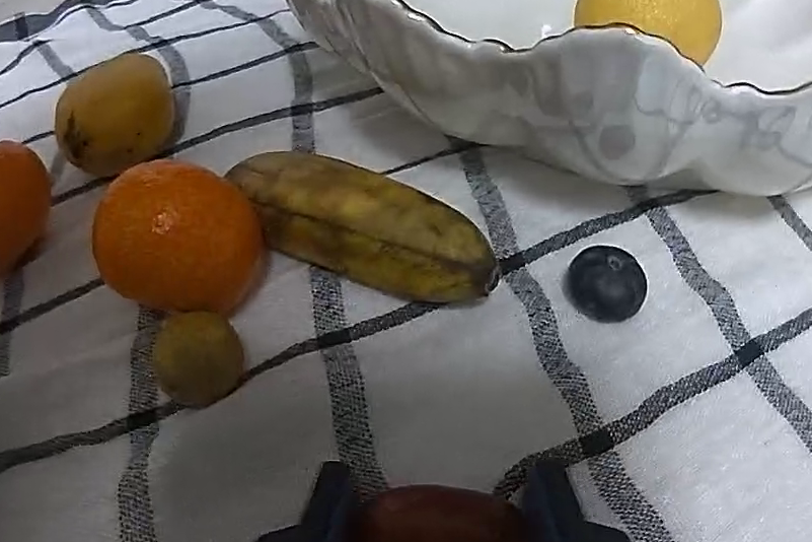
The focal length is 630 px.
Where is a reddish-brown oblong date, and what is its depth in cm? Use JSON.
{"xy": [411, 534], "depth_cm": 10.8}
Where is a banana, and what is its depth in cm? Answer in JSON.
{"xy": [343, 217], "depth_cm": 15.5}
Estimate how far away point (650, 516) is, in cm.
12.4
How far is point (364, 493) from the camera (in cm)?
12.9
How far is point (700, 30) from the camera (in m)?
0.189
